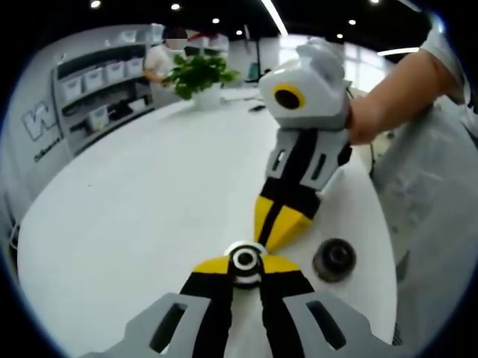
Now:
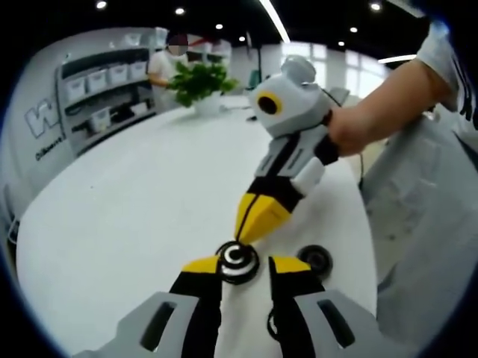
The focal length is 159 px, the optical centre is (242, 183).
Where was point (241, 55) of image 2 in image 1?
[239, 48]
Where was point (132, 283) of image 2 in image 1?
[135, 290]
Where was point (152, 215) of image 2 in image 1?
[154, 212]
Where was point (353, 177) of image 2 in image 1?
[364, 167]
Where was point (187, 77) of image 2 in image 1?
[187, 69]
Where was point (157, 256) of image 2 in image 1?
[162, 258]
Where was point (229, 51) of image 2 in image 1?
[227, 45]
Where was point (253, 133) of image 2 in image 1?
[257, 124]
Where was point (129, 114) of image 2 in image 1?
[127, 111]
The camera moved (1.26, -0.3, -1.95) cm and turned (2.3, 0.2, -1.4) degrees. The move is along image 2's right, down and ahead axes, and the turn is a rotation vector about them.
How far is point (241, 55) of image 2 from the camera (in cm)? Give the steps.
Same point in image 1: (239, 48)
Lens distortion: too large to triangulate
Estimated depth: about 346.5 cm
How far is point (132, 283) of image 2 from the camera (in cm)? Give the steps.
Same point in image 1: (135, 290)
Lens distortion: too large to triangulate
Estimated depth: about 12.0 cm
